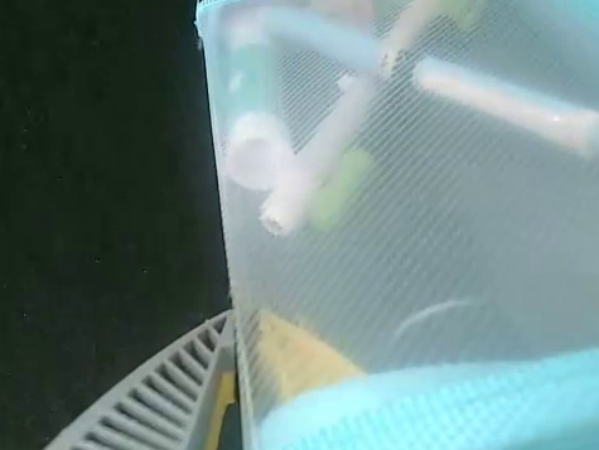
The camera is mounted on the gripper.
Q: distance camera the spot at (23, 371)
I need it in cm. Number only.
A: 29.1
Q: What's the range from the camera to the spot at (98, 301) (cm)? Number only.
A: 28.5
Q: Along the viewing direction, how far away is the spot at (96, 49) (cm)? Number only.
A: 27.9
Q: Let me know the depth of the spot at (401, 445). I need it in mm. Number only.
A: 74
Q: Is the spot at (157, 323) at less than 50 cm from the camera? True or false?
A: True.
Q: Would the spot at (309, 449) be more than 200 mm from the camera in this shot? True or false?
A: False.
